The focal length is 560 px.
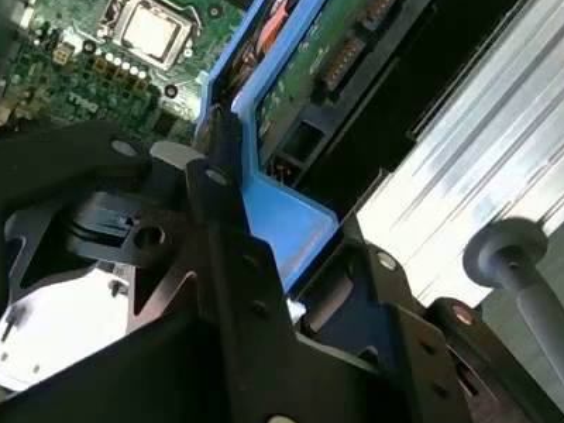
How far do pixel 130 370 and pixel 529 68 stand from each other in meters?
0.492

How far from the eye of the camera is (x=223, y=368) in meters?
0.072

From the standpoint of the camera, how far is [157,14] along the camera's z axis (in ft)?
1.385

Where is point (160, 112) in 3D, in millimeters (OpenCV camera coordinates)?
(-104, -85, 469)

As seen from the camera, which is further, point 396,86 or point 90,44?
point 90,44

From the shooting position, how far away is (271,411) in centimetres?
7.0

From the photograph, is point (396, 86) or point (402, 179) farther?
point (402, 179)

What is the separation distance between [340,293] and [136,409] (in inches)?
2.79

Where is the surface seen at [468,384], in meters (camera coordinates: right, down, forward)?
(0.037, 0.034, 0.115)

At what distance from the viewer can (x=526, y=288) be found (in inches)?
20.91

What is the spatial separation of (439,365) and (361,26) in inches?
2.91

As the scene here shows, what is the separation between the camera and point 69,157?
0.097m

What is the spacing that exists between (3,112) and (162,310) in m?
0.398

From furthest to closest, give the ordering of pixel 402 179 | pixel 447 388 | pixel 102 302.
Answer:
pixel 102 302 → pixel 402 179 → pixel 447 388

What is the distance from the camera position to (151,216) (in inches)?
4.19

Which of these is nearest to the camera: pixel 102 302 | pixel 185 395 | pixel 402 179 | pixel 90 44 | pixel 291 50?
pixel 185 395

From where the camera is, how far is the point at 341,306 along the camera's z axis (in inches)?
5.02

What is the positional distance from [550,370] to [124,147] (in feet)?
6.777

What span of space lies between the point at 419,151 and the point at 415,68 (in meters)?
0.403

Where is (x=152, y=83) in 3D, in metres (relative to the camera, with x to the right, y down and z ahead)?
(-0.107, -0.106, 0.454)

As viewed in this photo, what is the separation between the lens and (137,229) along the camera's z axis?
10.7cm

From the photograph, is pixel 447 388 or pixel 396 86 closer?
pixel 447 388

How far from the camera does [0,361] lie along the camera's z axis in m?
0.632
